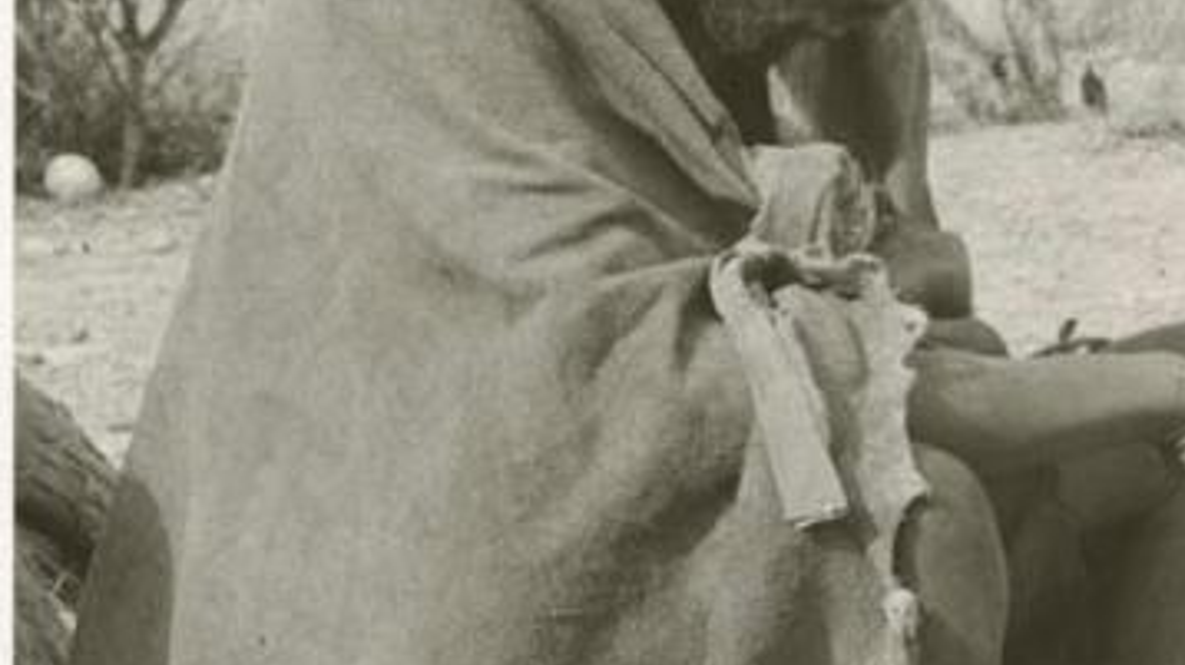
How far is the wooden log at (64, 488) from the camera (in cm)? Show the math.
Edge pixels: (16, 372), (81, 578)
Physical span: about 23.2 cm
Span in pixels = sqrt((81 - 16)^2 + (578 - 372)^2) = 216 px
Focal length: about 3280 px
Distance = focal length * physical span / span in pixels = 3280 * 23.2 / 216 = 352.3 cm
